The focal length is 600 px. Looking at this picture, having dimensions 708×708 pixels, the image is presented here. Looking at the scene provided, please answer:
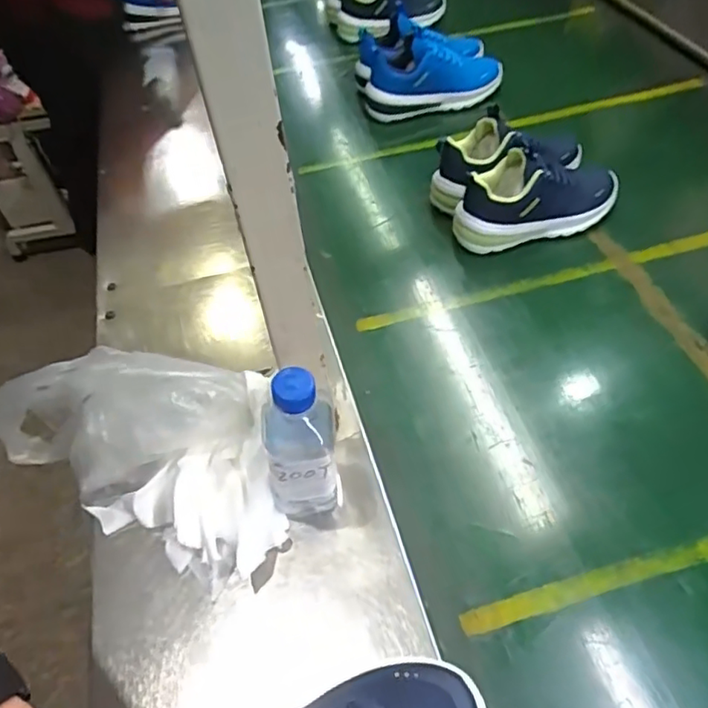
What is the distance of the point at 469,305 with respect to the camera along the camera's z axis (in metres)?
0.720

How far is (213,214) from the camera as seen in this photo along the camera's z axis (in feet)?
2.766

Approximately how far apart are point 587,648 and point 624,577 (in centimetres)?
7.2

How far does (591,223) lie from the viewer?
2.484 feet

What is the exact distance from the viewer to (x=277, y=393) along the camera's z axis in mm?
433

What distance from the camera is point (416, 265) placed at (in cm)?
78.8

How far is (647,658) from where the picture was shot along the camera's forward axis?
46.9cm

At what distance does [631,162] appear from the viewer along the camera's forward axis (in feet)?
3.139

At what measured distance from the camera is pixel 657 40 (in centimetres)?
105.3

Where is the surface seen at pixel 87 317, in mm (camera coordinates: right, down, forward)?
(-714, -99, 1597)

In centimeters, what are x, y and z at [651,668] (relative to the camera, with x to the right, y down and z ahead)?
(23.1, 24.5, 46.4)

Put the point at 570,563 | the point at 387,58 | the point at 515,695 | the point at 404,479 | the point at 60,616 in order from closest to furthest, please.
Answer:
1. the point at 515,695
2. the point at 570,563
3. the point at 404,479
4. the point at 387,58
5. the point at 60,616

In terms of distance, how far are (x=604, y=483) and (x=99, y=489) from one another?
18.92 inches

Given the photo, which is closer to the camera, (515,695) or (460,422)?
(515,695)

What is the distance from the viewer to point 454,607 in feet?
1.643

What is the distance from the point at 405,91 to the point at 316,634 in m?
0.800

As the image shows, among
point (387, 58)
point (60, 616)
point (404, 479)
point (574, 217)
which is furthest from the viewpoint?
point (60, 616)

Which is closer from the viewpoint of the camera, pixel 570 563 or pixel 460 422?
pixel 570 563

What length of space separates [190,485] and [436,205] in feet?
1.628

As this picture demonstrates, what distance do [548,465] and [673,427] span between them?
0.432 feet

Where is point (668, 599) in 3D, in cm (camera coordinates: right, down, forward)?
(26.0, 20.3, 49.2)

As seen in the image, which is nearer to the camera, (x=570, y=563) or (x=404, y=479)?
(x=570, y=563)

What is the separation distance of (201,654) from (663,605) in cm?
37.7
